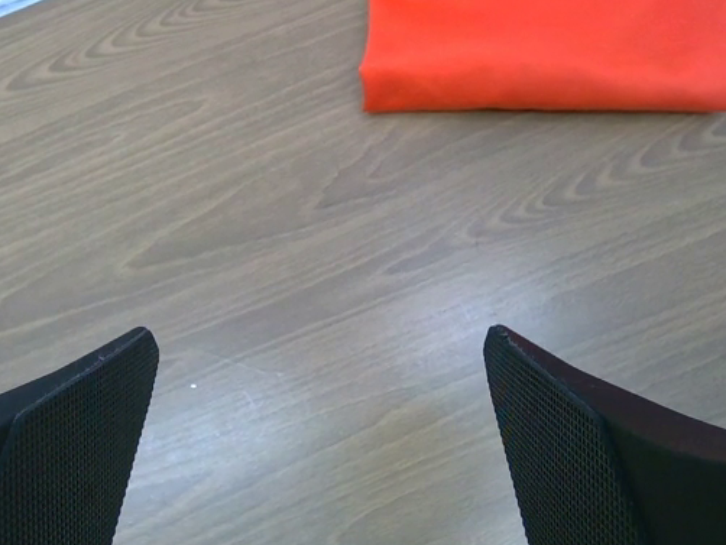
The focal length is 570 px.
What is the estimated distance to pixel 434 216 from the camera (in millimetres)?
366

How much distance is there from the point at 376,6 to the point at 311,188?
12.6 centimetres

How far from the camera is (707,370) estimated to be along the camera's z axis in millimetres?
334

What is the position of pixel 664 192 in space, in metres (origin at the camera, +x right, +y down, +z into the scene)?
(0.188, -0.050, 0.359)

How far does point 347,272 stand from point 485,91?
0.142 m

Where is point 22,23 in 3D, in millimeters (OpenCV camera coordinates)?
(-264, -193, 422)

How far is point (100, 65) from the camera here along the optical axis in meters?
0.408

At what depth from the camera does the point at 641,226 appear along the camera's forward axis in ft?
1.165

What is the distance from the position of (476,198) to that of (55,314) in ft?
0.944

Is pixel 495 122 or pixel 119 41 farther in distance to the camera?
pixel 119 41

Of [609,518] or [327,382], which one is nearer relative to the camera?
[609,518]

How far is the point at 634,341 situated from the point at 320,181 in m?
0.217

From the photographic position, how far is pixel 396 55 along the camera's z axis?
1.158 ft

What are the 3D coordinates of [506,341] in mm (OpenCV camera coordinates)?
(34, 17, 137)

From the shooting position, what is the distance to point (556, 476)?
10.6cm

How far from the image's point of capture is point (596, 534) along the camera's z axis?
9.0 cm

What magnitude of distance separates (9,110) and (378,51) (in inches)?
10.94

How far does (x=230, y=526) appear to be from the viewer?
33.3 centimetres

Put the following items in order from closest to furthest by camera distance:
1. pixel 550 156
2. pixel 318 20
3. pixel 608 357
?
pixel 608 357 < pixel 550 156 < pixel 318 20

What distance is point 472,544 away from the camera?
12.71 inches

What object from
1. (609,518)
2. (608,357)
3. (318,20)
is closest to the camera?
(609,518)

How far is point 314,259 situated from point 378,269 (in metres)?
0.041

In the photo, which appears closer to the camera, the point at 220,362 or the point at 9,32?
the point at 220,362
